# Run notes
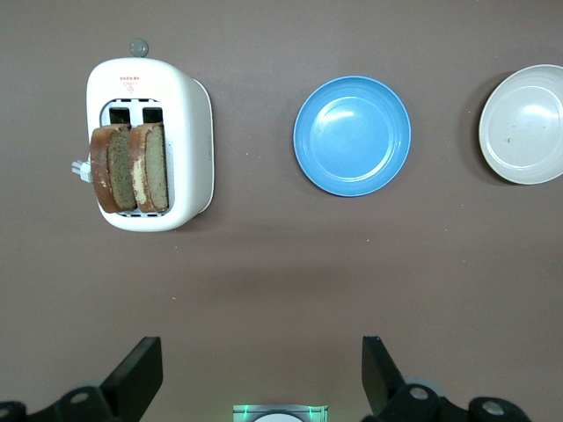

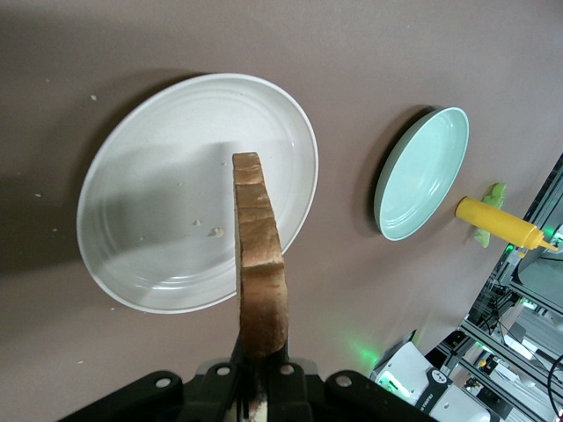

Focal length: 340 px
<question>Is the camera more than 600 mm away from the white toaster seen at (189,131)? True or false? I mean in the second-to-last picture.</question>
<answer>False.</answer>
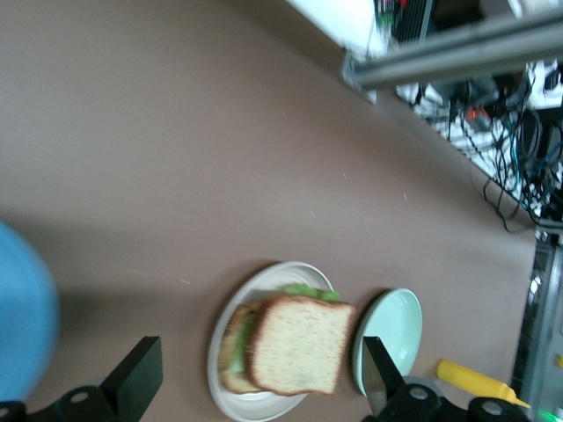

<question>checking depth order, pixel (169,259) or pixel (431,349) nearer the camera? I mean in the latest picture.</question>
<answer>Pixel (169,259).</answer>
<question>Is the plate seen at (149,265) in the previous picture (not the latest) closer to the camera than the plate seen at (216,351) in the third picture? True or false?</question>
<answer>True.</answer>
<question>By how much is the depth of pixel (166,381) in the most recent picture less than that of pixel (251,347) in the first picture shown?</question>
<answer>315 mm.</answer>
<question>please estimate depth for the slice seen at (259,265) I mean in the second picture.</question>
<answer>118 mm.</answer>
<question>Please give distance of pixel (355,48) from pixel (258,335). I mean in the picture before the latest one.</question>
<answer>286 mm.</answer>
